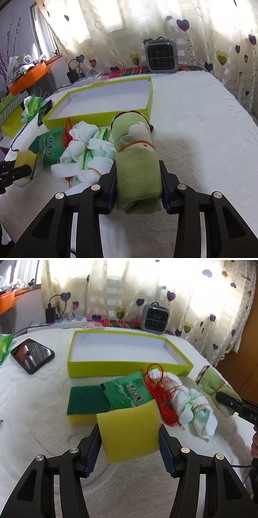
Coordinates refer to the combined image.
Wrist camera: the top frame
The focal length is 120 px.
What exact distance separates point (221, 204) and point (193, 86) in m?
0.310

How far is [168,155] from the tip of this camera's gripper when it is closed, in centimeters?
5.4

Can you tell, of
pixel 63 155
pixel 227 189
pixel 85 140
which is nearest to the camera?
pixel 227 189

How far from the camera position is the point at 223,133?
0.157 meters

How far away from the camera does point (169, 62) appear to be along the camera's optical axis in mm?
367

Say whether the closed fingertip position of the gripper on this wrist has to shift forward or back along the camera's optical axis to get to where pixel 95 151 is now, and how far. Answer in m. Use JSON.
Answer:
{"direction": "forward", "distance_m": 0.039}

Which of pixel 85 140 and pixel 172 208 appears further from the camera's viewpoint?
pixel 85 140

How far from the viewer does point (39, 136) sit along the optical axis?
217 millimetres

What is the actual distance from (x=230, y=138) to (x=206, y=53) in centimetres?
43.6

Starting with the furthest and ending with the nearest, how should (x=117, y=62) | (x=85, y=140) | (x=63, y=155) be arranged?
(x=117, y=62) → (x=85, y=140) → (x=63, y=155)

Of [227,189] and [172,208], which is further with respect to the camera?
[227,189]

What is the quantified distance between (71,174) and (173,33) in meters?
0.604

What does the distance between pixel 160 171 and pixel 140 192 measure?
0.088 ft

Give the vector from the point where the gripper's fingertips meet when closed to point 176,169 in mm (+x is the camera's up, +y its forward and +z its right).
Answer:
(-10, 13, 50)

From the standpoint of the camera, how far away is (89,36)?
45.2 cm

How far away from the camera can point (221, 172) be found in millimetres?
116

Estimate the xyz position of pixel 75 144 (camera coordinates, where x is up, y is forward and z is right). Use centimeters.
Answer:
(-2.2, 16.1, -7.6)

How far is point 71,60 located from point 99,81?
25.4cm

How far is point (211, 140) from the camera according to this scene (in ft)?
0.509

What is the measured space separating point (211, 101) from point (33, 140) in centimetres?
42.3

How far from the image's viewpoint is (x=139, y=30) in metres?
0.399

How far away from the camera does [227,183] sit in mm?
103

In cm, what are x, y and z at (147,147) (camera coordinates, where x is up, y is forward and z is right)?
(-1.6, 10.6, 1.7)

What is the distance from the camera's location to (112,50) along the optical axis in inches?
19.42

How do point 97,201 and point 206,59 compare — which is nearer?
point 97,201

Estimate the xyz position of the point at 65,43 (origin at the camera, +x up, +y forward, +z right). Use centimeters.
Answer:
(43.8, 44.6, -33.4)

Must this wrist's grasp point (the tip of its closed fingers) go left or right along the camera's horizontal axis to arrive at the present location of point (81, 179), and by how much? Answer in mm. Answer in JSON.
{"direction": "left", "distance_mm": 63}
